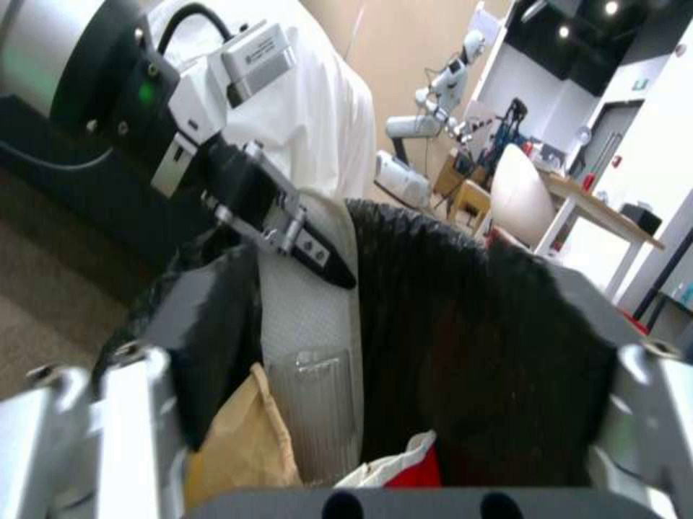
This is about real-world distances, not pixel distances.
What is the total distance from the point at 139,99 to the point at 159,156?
24 millimetres

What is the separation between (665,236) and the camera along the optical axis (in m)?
2.825

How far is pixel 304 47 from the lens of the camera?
0.490m

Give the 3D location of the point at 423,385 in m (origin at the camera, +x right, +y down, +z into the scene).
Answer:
(0.056, 0.071, 0.261)

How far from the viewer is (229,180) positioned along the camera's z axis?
0.673 feet

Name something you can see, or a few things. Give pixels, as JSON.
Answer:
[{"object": "paper bag", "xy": [241, 446]}, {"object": "wrapper", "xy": [408, 469]}]

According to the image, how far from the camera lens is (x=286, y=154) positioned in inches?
19.37

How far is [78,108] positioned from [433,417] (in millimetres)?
256

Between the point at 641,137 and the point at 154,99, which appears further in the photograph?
the point at 641,137

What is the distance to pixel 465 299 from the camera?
0.240 m

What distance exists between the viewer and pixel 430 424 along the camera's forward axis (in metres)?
0.257

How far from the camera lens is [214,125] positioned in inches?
7.89

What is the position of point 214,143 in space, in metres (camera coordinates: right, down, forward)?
(-0.079, -0.050, 0.207)

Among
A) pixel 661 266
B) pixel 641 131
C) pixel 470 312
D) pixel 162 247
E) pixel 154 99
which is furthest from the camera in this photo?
pixel 641 131

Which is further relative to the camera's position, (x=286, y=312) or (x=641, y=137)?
(x=641, y=137)

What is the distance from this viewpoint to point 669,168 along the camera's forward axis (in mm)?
2980

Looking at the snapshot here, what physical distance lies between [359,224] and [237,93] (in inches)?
4.28

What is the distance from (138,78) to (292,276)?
0.125 m
